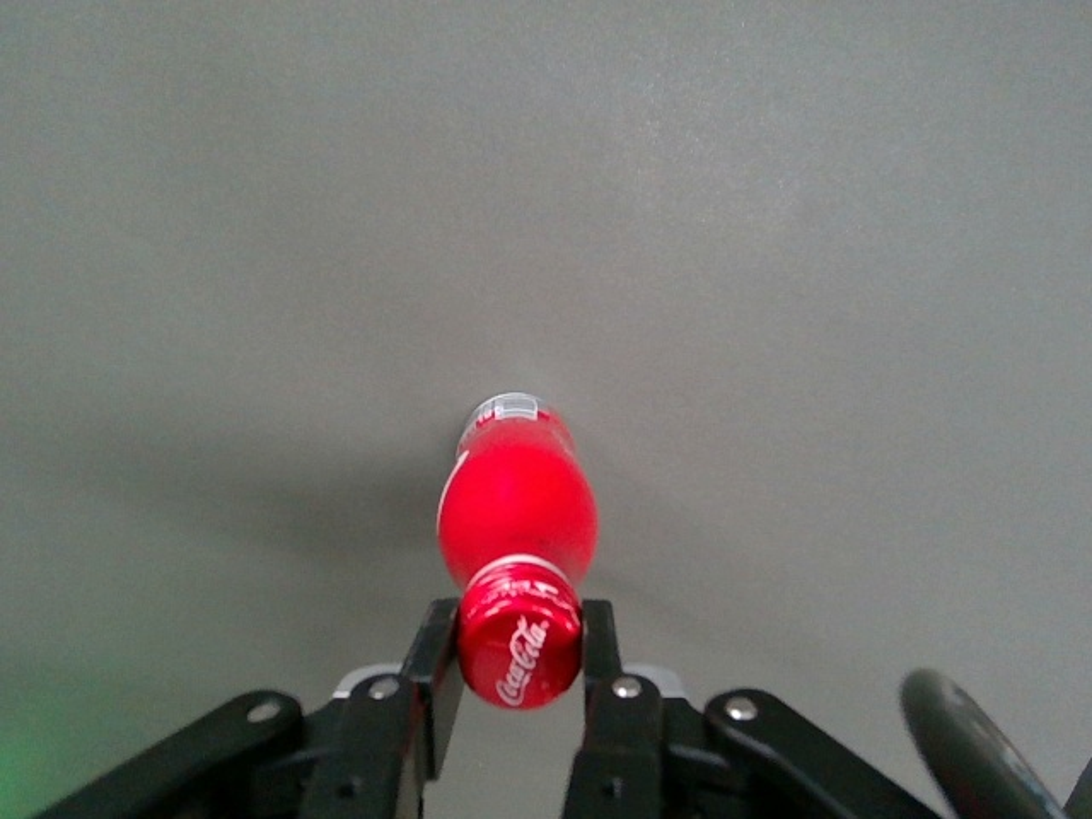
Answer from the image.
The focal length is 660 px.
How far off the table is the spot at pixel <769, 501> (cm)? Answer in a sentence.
Relative to the table, the height of the spot at pixel <769, 501> is 0.0 centimeters.
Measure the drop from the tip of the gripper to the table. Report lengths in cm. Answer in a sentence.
The fingertips are 16.1 centimeters off the table.
